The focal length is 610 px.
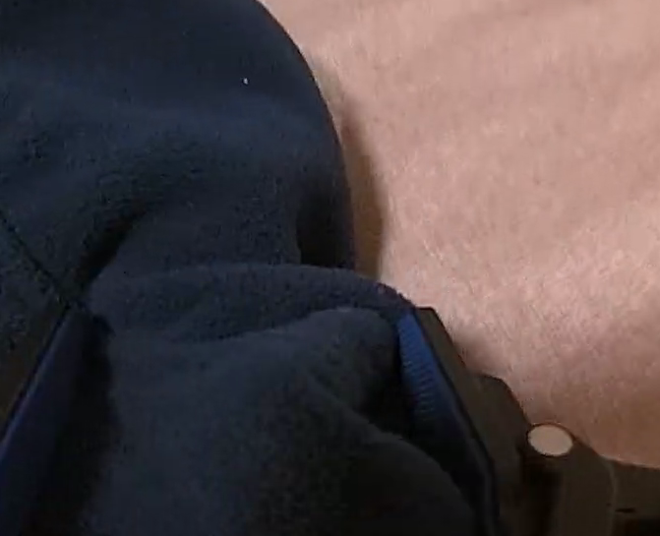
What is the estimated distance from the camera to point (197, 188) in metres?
0.124

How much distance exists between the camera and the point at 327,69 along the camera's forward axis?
209mm

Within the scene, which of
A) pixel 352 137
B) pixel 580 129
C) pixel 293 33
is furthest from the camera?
pixel 293 33

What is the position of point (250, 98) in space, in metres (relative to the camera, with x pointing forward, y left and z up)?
(0.146, 0.020, 0.042)

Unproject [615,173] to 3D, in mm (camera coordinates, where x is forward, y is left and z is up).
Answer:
(152, -79, 23)

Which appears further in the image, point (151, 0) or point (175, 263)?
point (151, 0)

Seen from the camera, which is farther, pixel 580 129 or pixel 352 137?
pixel 352 137

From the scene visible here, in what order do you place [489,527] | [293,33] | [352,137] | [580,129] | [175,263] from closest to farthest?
1. [489,527]
2. [175,263]
3. [580,129]
4. [352,137]
5. [293,33]

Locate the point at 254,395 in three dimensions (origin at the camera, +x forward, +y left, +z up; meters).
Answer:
(0.091, 0.011, -0.020)

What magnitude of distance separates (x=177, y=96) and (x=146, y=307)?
0.054 metres

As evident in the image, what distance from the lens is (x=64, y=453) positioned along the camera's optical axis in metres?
0.087

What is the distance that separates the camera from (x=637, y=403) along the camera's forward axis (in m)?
0.125

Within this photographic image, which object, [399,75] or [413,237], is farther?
[399,75]

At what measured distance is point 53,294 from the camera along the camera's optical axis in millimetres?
106

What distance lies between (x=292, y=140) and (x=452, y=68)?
0.250ft

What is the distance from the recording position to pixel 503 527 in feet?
0.236

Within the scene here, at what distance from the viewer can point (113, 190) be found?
0.379 feet

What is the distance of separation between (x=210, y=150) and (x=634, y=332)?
0.356 feet

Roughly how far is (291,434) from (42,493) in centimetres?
3.9

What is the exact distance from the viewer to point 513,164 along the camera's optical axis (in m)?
0.165

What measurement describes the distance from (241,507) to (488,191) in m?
0.116

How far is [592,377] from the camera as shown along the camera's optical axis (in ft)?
0.433

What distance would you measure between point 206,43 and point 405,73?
78 millimetres
